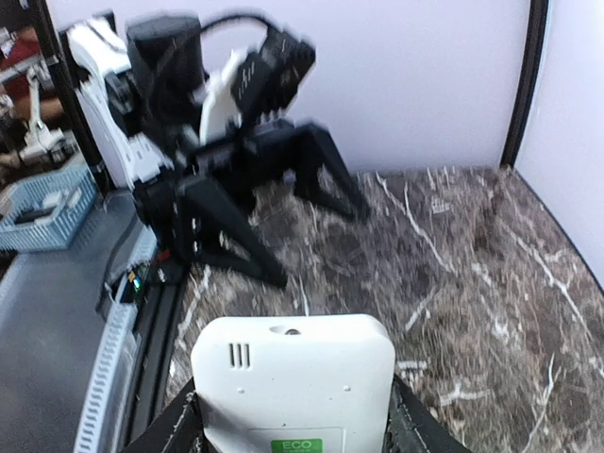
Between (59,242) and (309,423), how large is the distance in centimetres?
71.6

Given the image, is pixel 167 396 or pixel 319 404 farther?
pixel 167 396

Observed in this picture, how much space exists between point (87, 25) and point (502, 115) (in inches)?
33.13

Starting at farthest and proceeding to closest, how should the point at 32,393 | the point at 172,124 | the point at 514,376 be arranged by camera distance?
1. the point at 32,393
2. the point at 514,376
3. the point at 172,124

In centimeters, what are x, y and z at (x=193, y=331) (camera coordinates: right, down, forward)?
(-14.2, 14.9, 43.0)

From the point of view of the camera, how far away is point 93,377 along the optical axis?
0.37m

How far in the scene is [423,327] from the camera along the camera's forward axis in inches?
15.79

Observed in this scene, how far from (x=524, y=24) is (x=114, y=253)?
0.98 m

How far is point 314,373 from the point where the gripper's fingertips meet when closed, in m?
0.02

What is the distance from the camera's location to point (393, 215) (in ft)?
1.87

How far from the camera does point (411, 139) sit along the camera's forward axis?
0.67 meters

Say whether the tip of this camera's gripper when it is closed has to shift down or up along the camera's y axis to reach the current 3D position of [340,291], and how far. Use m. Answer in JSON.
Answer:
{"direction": "down", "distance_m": 0.041}

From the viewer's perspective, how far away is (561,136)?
0.49 metres

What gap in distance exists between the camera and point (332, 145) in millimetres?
243

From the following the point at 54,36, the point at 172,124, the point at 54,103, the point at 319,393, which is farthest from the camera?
the point at 54,103

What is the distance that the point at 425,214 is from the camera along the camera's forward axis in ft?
1.85

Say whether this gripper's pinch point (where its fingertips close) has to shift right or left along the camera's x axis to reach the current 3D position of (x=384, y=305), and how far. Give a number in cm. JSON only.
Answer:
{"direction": "right", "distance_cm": 12.8}

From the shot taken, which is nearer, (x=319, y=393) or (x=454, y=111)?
(x=319, y=393)

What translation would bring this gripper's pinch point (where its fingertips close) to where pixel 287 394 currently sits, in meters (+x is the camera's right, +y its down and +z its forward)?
(-0.002, -0.007, -0.014)

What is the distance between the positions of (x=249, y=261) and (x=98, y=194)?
71.2 centimetres

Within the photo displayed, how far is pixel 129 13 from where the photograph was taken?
1.514ft

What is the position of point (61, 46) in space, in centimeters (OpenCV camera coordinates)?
(-33.7, -26.3, 33.6)

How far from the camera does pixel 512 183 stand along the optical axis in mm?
611

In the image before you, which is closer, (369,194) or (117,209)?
(369,194)

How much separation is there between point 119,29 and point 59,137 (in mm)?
827

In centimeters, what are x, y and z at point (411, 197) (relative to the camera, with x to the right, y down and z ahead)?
(23.0, -5.8, 60.2)

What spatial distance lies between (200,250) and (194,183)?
0.05m
